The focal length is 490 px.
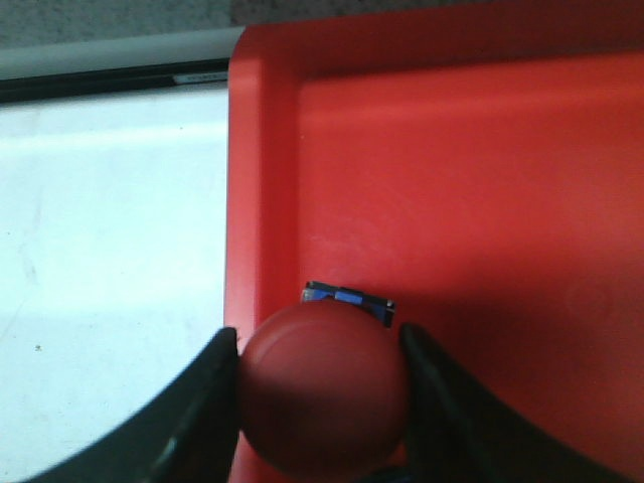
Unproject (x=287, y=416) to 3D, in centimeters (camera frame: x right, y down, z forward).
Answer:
(-0.6, 3.4, 9.2)

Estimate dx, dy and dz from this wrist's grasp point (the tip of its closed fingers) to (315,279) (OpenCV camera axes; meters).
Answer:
(-0.004, -0.011, 0.093)

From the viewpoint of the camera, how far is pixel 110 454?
0.065 metres

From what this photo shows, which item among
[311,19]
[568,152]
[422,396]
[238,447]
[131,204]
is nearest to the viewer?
[238,447]

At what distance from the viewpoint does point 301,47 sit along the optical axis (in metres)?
0.204

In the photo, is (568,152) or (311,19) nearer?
(311,19)

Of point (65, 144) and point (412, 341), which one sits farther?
point (65, 144)

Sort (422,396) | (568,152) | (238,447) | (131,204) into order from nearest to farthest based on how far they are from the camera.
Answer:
(238,447) < (422,396) < (568,152) < (131,204)

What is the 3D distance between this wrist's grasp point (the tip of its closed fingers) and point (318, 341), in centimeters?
2.6

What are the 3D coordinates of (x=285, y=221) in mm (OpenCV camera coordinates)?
(-14, -3, 204)

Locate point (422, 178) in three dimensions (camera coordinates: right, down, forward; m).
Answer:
(0.045, -0.022, 0.214)

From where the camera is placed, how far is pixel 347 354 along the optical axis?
0.302 ft

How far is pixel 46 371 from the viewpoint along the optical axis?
21.8 cm

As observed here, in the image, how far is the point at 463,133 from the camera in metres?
0.216

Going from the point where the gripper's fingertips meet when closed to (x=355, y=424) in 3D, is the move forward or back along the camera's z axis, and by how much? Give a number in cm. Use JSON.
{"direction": "back", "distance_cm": 2.9}

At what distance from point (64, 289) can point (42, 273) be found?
0.047 ft

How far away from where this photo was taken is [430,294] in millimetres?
204

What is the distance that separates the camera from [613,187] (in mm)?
204

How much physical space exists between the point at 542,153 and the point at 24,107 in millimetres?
246

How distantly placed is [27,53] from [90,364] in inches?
5.27

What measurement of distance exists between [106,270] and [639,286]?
223 millimetres

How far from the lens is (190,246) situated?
0.223 metres

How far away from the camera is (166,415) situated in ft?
0.241

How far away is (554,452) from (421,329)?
43 mm

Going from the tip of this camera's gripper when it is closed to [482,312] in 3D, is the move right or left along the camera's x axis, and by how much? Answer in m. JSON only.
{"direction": "right", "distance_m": 0.063}

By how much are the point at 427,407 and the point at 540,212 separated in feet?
0.468

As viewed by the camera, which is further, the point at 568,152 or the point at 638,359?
the point at 568,152
